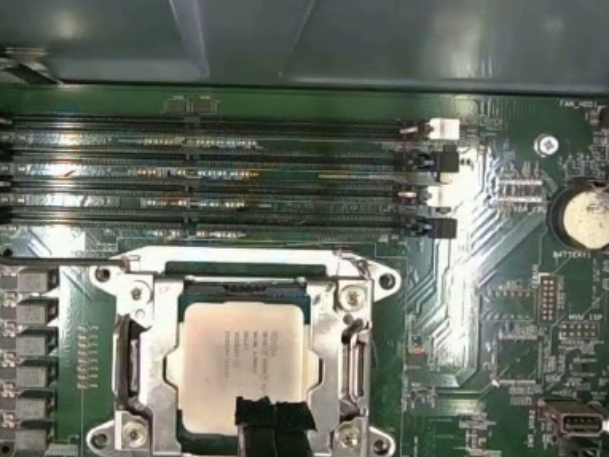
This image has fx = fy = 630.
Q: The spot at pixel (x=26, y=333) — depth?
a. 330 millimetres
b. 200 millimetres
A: b.
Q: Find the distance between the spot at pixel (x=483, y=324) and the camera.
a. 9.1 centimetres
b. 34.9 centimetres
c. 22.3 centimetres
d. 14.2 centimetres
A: c.
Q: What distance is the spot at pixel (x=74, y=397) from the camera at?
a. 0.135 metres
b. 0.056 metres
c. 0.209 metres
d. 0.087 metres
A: c.
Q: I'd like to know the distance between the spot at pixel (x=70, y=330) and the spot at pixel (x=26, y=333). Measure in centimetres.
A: 1.4 centimetres
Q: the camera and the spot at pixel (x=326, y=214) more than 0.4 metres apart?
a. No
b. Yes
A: a.
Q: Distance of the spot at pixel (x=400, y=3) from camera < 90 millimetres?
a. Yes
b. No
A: b.
